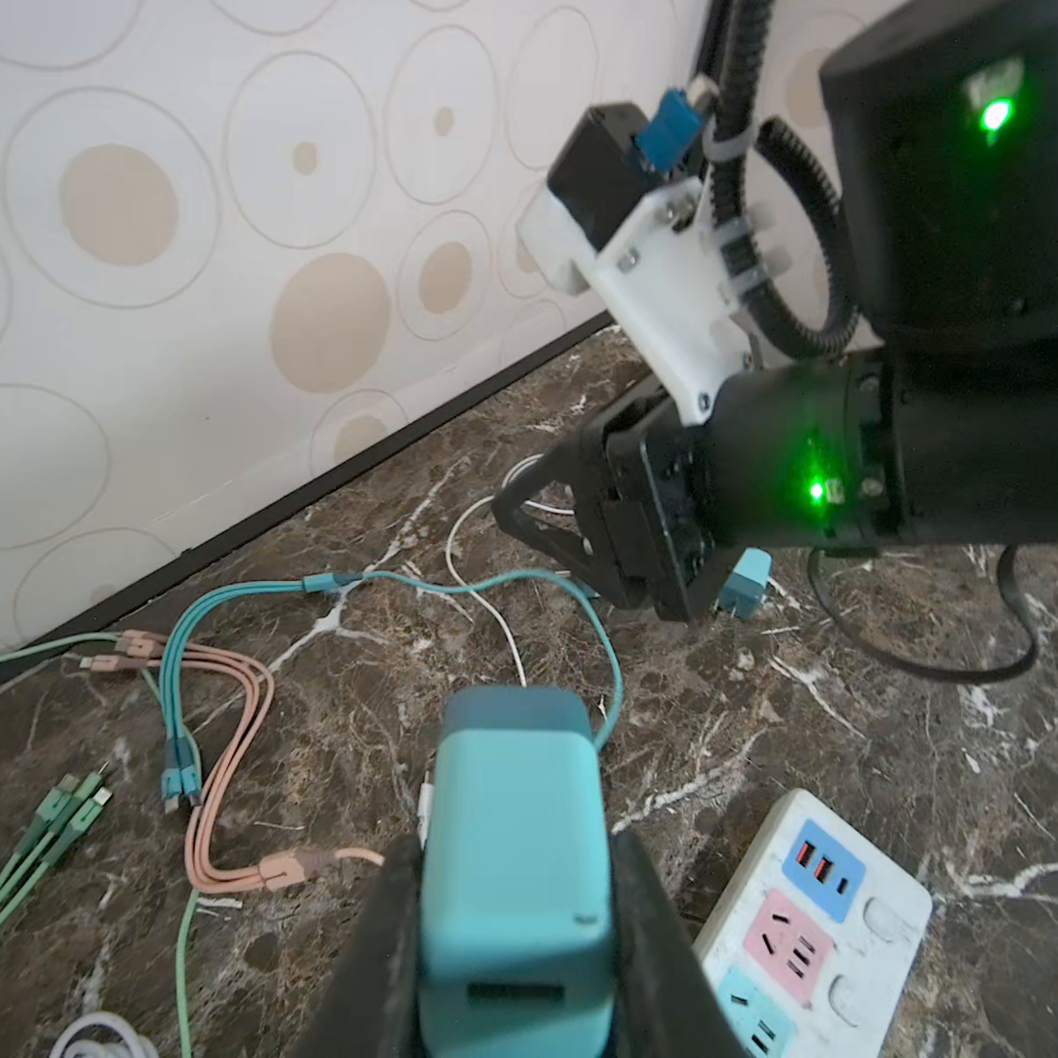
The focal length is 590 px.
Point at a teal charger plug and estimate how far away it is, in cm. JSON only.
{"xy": [517, 879], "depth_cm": 7.6}
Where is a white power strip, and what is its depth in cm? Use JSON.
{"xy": [811, 935], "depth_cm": 29.0}
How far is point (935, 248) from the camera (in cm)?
12.0
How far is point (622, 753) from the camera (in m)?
0.37
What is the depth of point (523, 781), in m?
0.09
